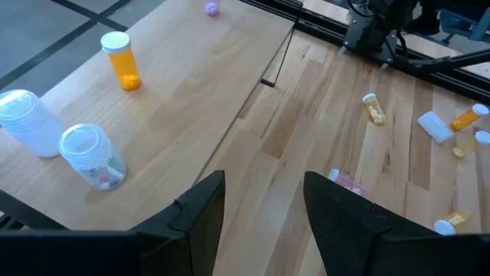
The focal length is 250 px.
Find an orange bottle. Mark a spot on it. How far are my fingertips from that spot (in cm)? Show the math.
Where the fingertips would meet: at (269, 183), depth ≈ 11.0 cm
Orange bottle: at (122, 62), depth ≈ 25.6 cm
Ahead = object depth − fingertip depth = 25.6 − 11.0 = 14.6 cm
Right of the fingertips ≈ -13.8 cm
Down from the fingertips ≈ -9.9 cm
Total distance = √(ahead² + right² + down²) = √(14.6² + (-13.8)² + (-9.9)²) = 22.4 cm
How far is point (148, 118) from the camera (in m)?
0.27
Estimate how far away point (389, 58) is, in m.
0.59
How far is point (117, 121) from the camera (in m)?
0.26
